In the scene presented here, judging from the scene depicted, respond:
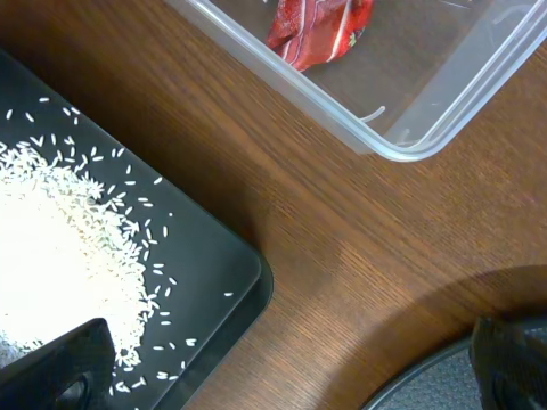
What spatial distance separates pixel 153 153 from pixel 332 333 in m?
0.170

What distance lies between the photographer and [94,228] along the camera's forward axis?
0.811 feet

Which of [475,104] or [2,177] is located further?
[2,177]

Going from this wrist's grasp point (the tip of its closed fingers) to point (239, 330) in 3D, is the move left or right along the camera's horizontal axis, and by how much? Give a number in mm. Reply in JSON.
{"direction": "left", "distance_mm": 26}

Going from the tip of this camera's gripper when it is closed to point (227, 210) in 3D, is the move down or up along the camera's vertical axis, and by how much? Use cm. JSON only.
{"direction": "up", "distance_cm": 3.1}

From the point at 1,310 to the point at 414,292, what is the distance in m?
0.275

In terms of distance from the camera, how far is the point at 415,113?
0.785 ft

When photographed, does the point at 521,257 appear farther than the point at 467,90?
Yes

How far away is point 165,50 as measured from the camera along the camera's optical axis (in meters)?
0.248

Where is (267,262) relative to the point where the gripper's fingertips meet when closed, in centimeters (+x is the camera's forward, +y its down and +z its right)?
(15.3, 0.4, -0.9)

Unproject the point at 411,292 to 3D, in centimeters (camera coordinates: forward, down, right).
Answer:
(24.6, 5.9, 9.4)

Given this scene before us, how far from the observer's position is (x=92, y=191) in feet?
0.808

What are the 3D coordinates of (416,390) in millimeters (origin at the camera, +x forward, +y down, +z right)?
(245, 126, 97)

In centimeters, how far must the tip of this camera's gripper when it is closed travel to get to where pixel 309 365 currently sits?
17.4

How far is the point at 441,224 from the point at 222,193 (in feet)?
0.488

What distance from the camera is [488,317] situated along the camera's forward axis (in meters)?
0.244

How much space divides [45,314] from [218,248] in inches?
4.85

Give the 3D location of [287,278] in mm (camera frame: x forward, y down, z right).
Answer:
(249, 49, 10)

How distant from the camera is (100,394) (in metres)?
0.092

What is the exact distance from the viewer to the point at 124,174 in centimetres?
24.5

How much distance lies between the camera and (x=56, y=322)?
252 millimetres

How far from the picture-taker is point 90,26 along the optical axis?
0.250 meters

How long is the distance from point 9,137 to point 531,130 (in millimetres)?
345

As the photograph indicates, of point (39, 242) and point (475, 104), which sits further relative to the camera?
point (39, 242)

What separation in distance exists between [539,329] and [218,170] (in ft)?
0.792
